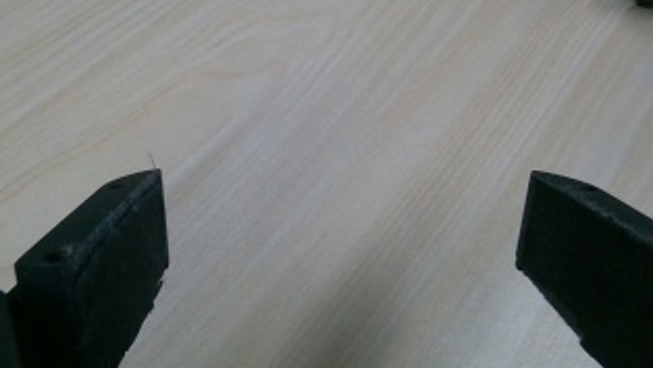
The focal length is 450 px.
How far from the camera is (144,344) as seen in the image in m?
0.133

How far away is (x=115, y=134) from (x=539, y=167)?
0.515 feet

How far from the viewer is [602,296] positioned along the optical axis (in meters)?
0.078

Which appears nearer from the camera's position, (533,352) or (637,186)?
(533,352)

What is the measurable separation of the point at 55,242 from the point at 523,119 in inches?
6.51

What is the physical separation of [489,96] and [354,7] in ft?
0.231

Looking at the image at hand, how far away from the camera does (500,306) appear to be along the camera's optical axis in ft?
0.478

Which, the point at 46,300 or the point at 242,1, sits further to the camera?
the point at 242,1

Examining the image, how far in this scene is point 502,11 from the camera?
20.3 centimetres

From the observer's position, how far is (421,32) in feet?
0.638

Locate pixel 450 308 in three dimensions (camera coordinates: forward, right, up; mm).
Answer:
(144, 38, -39)

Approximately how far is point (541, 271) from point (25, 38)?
20.5cm

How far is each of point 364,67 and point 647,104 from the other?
11.4 cm

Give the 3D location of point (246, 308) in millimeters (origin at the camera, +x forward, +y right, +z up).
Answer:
(139, -25, -38)

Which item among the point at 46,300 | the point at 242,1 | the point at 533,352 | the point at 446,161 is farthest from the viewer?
the point at 242,1

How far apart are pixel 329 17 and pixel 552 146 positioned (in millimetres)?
104

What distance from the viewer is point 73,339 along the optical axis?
0.063 m

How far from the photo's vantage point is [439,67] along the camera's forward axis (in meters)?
0.186

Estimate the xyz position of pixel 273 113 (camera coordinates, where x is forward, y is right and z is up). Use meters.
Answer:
(0.171, -0.020, 0.027)

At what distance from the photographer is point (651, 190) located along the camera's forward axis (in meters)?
0.168

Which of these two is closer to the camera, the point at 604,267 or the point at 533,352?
the point at 604,267

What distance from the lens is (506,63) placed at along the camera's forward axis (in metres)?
0.190

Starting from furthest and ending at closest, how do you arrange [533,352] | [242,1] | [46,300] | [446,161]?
[242,1], [446,161], [533,352], [46,300]
